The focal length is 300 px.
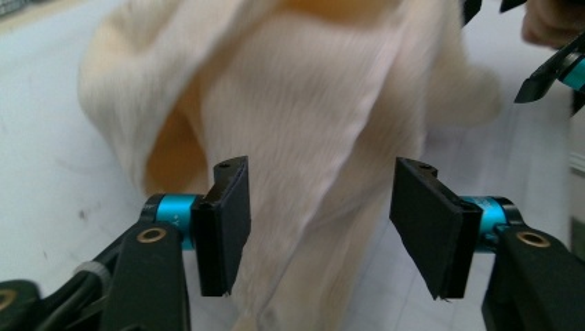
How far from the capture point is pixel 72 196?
18.2 centimetres

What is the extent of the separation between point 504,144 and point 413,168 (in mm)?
179

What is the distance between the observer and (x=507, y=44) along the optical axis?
307 millimetres

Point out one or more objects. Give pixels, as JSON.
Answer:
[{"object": "cloth", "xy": [311, 104]}]

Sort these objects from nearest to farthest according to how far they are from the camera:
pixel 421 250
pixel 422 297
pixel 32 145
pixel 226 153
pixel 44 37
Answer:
pixel 421 250
pixel 226 153
pixel 422 297
pixel 32 145
pixel 44 37

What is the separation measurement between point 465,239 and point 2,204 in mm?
238

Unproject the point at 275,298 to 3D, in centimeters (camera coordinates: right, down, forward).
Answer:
(-0.9, 6.6, 14.9)

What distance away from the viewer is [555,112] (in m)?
0.25

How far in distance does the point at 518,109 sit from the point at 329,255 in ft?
0.69

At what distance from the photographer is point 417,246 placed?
0.09 meters

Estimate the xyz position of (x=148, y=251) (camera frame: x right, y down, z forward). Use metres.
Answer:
(-0.029, 0.018, 0.061)

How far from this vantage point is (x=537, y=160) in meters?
0.21

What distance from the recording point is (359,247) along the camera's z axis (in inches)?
6.42

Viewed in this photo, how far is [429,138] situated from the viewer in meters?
0.22

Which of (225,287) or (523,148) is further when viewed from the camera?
(523,148)

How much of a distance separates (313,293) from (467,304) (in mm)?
80

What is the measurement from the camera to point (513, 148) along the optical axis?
0.722ft

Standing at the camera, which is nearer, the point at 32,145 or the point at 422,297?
the point at 422,297
